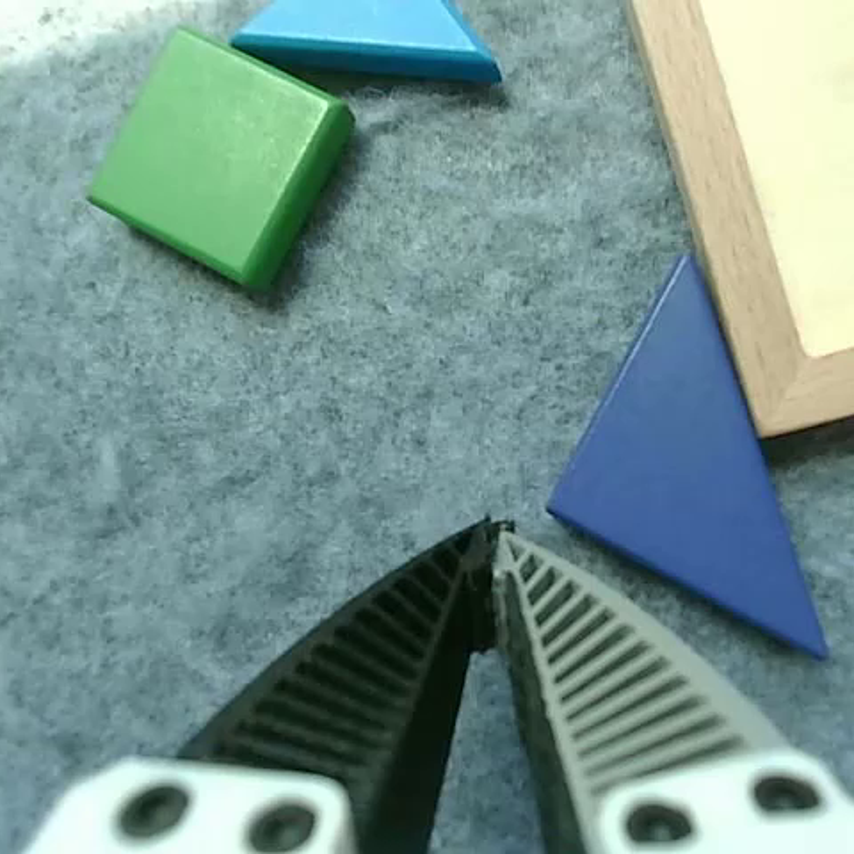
Moving a pointer rightward across the image, is the blue triangle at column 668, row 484 reached after the green square?
yes
Suppose the robot spins its wrist half a turn around the camera's viewing axis. Would the blue triangle then appear left or right of the green square?
left
